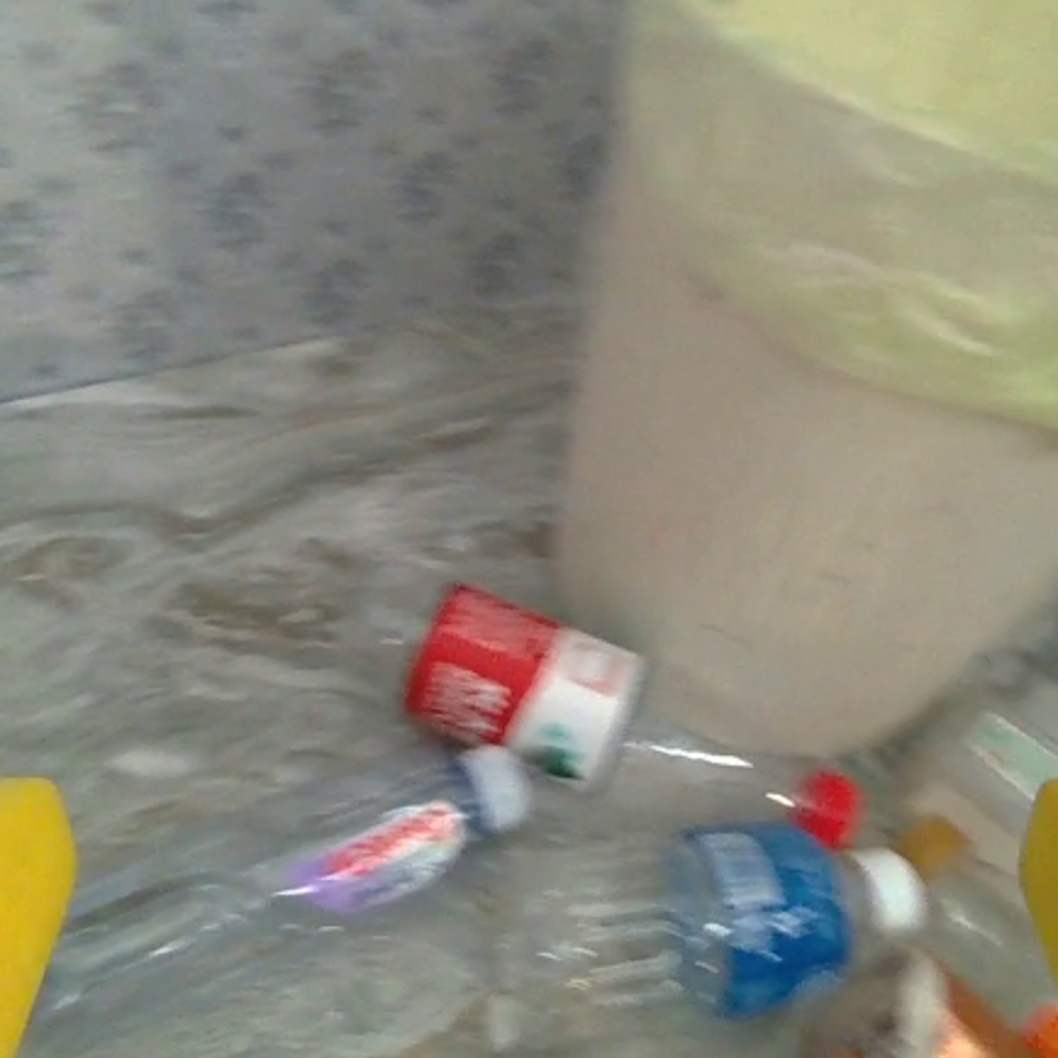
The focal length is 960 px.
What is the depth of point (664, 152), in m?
0.280
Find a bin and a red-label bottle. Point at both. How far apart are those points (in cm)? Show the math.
Bin: pixel (786, 498), depth ≈ 33.2 cm
Red-label bottle: pixel (527, 681), depth ≈ 38.8 cm
Difference across the image ≈ 11.7 cm
Depth difference = 38.8 - 33.2 = 5.6 cm
Distance = sqrt(difference across the image^2 + depth difference^2) = sqrt(11.7^2 + 5.6^2) = 13.0 cm
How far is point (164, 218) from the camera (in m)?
0.515
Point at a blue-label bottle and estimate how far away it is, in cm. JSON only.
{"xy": [749, 915], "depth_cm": 33.0}
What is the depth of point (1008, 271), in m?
0.241
